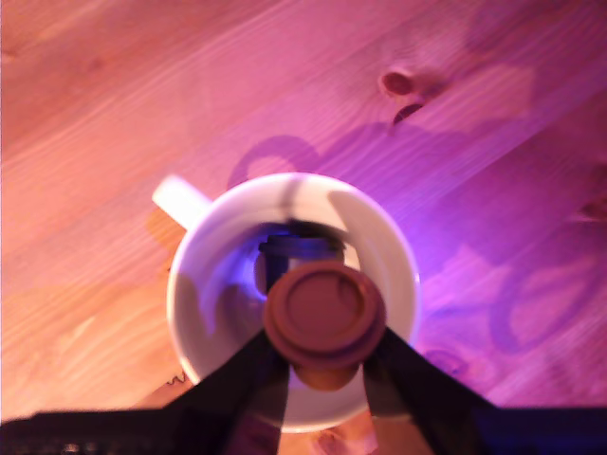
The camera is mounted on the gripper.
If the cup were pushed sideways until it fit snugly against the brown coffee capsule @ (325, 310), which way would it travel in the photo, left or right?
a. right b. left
a
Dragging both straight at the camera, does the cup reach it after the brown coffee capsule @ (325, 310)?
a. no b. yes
b
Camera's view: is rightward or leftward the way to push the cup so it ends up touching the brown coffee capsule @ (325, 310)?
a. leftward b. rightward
b
